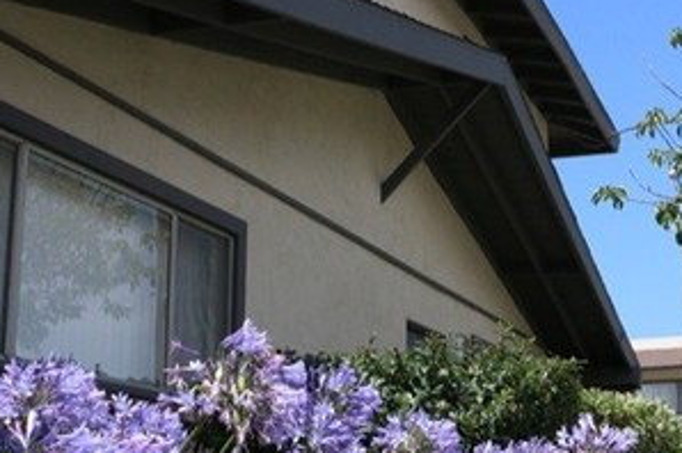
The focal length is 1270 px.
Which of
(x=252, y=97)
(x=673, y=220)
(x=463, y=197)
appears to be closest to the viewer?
(x=252, y=97)

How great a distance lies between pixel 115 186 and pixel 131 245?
38 centimetres

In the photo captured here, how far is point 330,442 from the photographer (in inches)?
180

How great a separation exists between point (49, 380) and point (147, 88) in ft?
13.5

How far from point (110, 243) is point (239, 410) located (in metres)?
3.07

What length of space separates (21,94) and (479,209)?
7.46 metres

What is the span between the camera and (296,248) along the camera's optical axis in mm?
9246

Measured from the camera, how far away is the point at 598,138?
1612 cm

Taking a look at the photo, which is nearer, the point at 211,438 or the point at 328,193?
the point at 211,438

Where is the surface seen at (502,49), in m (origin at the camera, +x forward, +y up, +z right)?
(13.85, 1.93, 1.76)

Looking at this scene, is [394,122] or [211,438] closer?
[211,438]

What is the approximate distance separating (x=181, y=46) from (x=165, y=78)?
0.97ft

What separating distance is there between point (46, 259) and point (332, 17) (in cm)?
237

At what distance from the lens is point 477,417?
21.6 ft

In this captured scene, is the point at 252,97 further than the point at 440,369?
Yes

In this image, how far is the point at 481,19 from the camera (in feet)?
44.0

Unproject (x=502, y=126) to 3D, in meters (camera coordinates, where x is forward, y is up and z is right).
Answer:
(11.53, 0.90, 1.47)

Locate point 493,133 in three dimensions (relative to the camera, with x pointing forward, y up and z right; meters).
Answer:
(11.69, 0.85, 1.40)

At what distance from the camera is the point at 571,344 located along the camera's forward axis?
1591cm

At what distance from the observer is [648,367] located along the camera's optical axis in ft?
126

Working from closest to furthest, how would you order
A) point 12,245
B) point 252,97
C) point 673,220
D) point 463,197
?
point 12,245
point 252,97
point 673,220
point 463,197

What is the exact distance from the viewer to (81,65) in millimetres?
6826

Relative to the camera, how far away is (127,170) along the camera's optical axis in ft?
23.3
